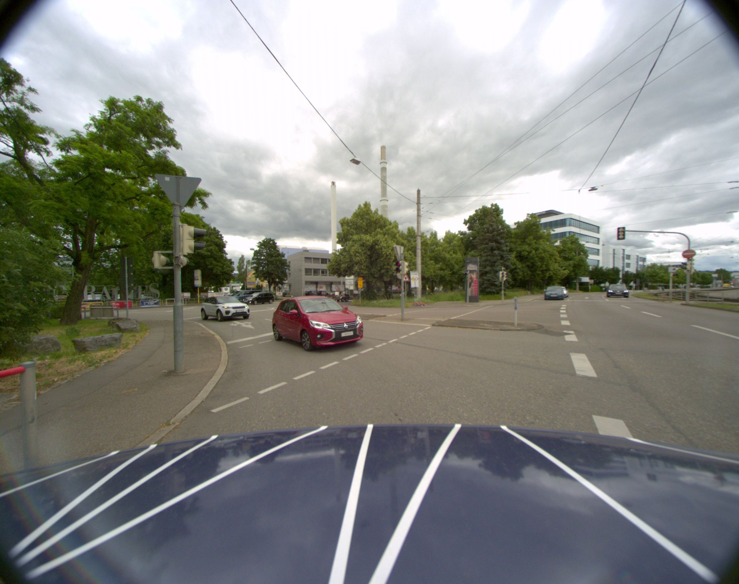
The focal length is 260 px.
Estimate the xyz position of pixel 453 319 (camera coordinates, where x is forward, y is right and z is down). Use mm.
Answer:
(12984, 4136, 1245)

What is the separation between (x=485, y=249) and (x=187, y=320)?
107 ft

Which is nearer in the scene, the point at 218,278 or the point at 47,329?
the point at 47,329

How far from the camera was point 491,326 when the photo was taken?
9.85 metres

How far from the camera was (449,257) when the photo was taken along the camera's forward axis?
55.5m

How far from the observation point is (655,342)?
6.34 meters

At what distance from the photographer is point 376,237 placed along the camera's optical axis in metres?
32.3

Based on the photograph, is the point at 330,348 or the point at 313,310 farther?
the point at 313,310

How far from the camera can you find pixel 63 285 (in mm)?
5078

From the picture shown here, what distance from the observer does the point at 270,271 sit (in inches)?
1823

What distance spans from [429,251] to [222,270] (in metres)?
39.6

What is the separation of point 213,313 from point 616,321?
21.2 meters

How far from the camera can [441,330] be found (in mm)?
10158

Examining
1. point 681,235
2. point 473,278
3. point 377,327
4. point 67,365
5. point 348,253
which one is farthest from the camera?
point 348,253

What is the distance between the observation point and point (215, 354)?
25.0ft

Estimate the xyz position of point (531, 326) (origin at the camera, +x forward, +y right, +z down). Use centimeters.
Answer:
(927, 574, 113)

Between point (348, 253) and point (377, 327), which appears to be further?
point (348, 253)

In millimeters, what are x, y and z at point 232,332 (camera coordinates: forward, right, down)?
(12235, -6515, 1794)

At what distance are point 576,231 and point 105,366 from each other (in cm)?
9779

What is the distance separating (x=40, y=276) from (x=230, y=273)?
40653mm

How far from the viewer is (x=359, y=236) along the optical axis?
3473cm

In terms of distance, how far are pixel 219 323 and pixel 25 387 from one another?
12686 millimetres

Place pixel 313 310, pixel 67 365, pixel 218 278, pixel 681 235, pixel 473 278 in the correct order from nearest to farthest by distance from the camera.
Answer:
1. pixel 67 365
2. pixel 313 310
3. pixel 681 235
4. pixel 473 278
5. pixel 218 278
